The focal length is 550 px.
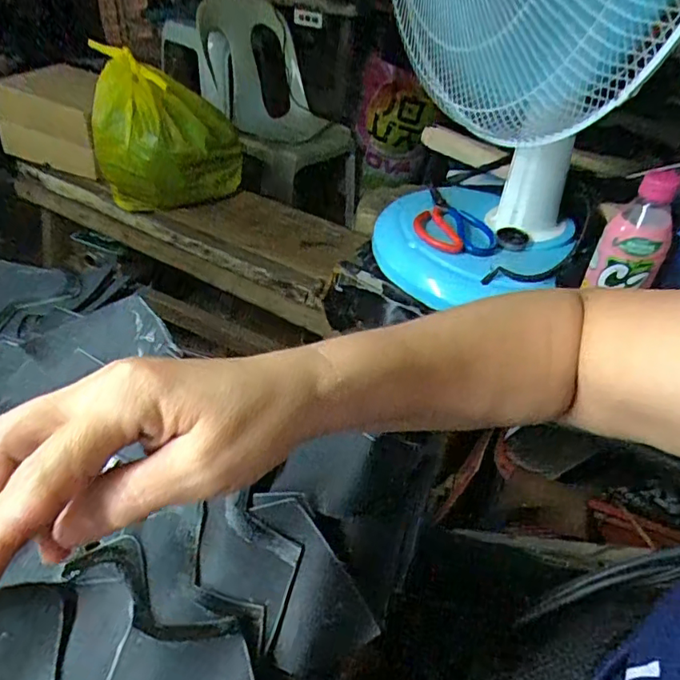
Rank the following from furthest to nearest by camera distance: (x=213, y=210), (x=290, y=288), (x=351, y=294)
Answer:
(x=213, y=210), (x=290, y=288), (x=351, y=294)

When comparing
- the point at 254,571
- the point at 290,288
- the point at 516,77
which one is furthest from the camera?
the point at 290,288

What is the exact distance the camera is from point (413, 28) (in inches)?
22.71

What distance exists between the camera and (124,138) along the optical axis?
3.375ft

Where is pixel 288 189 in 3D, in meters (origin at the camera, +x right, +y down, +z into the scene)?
(-0.201, -0.586, 2.126)

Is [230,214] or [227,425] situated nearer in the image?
[227,425]

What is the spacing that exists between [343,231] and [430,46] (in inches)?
22.90

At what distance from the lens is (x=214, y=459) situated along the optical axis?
19.3 cm

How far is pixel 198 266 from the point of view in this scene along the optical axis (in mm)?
1129

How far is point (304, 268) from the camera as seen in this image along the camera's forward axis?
1.02m

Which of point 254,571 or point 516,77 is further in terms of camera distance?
point 516,77

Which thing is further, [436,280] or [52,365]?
[436,280]

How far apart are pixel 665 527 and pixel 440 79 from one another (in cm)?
75.6

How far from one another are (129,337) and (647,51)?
0.43 meters

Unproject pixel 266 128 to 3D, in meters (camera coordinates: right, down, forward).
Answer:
(-0.324, -0.927, 2.397)

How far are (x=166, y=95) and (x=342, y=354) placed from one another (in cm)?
105.5

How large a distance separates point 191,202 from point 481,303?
973mm

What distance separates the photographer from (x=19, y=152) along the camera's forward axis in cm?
138.9

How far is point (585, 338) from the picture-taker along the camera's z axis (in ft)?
1.03

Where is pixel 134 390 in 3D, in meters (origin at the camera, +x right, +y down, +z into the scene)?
(-0.071, 0.017, 0.188)

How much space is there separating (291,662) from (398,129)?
6.352 feet

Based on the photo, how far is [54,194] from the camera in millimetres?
1307

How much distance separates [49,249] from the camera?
1.47 meters
